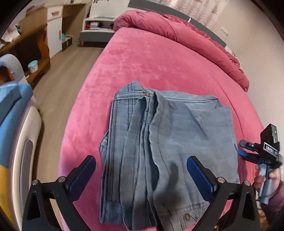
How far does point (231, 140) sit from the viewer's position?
7.86 inches

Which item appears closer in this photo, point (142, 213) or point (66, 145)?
point (142, 213)

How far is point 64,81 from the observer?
0.735m

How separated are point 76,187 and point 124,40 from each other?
541 mm

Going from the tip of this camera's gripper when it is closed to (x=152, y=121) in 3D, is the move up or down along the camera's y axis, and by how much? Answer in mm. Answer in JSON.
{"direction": "up", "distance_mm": 38}

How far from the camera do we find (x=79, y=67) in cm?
87.2

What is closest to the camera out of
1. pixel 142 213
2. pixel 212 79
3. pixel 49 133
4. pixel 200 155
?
pixel 142 213

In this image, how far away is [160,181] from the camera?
115mm

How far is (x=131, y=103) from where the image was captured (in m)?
0.157

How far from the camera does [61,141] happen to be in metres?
0.517

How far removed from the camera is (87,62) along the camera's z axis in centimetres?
93.4

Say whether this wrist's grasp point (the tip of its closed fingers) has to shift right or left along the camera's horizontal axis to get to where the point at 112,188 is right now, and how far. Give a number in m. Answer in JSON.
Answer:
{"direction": "left", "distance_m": 0.032}

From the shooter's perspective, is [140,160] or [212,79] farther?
[212,79]

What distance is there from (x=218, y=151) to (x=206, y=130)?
0.175 ft

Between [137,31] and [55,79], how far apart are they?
2.645 ft

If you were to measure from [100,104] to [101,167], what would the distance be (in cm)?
11.0

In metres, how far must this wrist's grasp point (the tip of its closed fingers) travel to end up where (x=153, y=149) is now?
0.017

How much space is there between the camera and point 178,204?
0.107m

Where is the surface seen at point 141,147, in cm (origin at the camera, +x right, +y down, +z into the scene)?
(0.2, 2.9, 13.2)

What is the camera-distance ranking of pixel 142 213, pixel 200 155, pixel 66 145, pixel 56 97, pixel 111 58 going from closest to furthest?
pixel 142 213 → pixel 66 145 → pixel 200 155 → pixel 111 58 → pixel 56 97

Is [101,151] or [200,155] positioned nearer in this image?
[101,151]

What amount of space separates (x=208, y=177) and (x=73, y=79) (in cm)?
105.1

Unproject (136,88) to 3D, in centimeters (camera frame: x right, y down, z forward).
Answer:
(-0.5, -5.7, 16.9)

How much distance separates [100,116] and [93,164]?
9.3 centimetres

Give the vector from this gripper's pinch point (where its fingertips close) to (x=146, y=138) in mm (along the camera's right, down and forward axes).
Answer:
(8, -16, 7)

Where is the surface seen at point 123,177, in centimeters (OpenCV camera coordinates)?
(-2.0, 6.1, 11.5)

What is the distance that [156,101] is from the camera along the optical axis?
160mm
